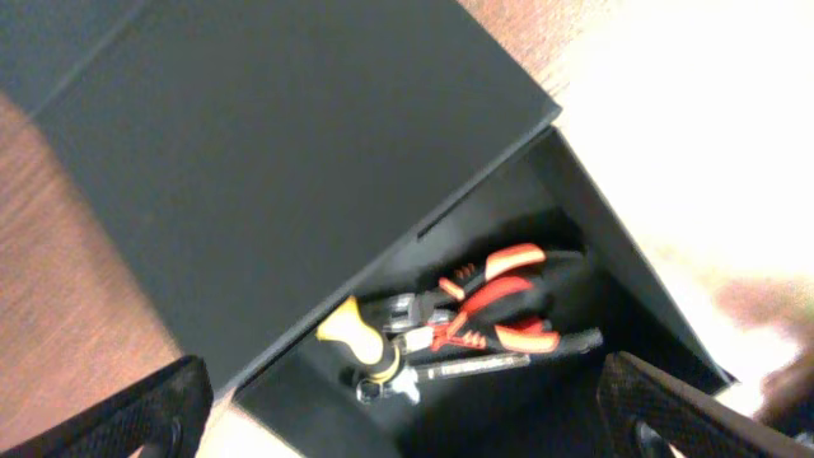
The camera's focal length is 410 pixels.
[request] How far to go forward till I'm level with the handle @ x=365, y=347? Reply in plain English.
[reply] Projected onto the approach axis, the distance from the fingertips to the handle @ x=365, y=347 comes to 4.1 in.
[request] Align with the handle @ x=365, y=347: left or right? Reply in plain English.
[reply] The handle @ x=365, y=347 is positioned to the gripper's left.
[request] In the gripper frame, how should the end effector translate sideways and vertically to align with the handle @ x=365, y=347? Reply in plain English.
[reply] The in-plane displacement from the gripper axis to the handle @ x=365, y=347 amounts to 0.9 in left and 3.4 in down.
